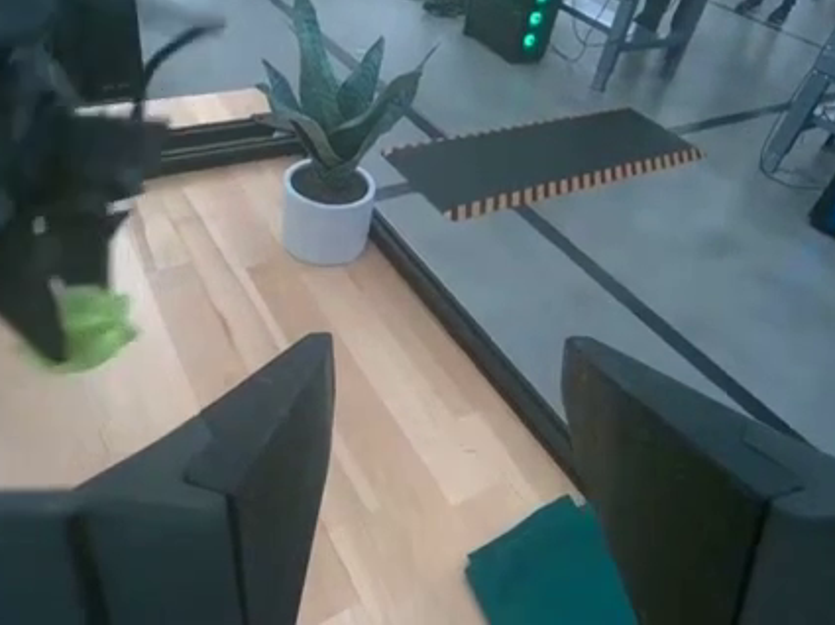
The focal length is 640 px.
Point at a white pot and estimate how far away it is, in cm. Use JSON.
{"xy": [323, 228], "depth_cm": 64.9}
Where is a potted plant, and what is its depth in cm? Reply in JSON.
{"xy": [338, 114], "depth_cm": 58.9}
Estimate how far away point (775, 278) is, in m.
2.335
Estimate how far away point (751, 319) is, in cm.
213.3
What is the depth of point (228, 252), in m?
0.671
